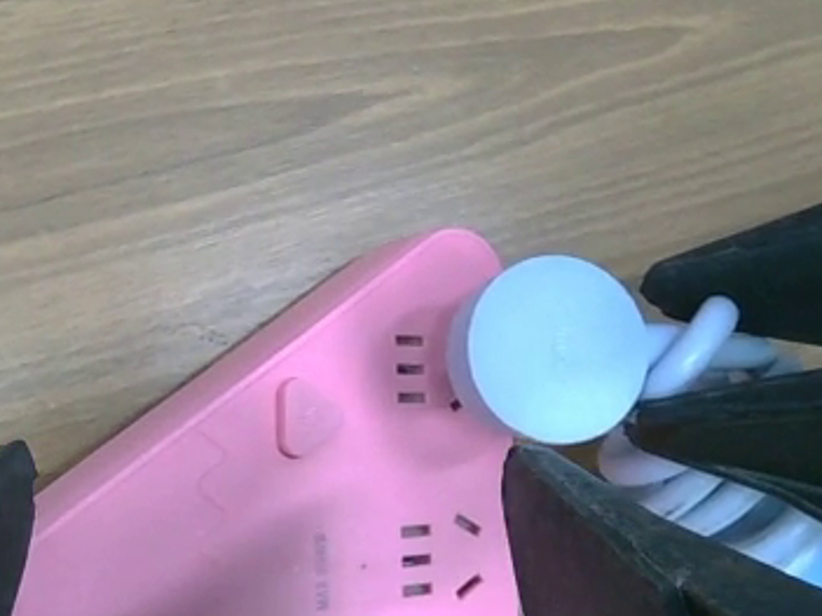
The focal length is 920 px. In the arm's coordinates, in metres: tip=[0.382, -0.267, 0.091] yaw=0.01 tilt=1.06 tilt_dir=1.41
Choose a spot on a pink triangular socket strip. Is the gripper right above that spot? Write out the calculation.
Pink triangular socket strip: at (275, 572)
Where the gripper would land: (228, 470)
Error right in the picture: about 0.011 m
Error up in the picture: about -0.020 m
Picture right, in the arm's axes = (cos(yaw), sin(yaw)) = (cos(0.01), sin(0.01)) = (1.000, 0.010)
Picture up, in the arm's axes = (-sin(yaw), cos(yaw)) = (-0.010, 1.000)
Move = error right * picture right + error up * picture up = 0.011 * (1.000, 0.010) + (-0.020) * (-0.010, 1.000) = (0.011, -0.020) m
New position = tip + move = (0.382, -0.267) + (0.011, -0.020) = (0.393, -0.287) m
Length of the move = sqrt(0.011^2 + (-0.020)^2) = 0.023 m
Lined up (within 0.02 m)? 0.023 >= 0.02, so no
